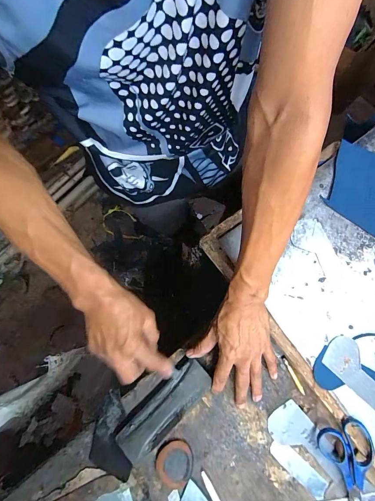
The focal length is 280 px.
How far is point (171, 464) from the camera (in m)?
0.384
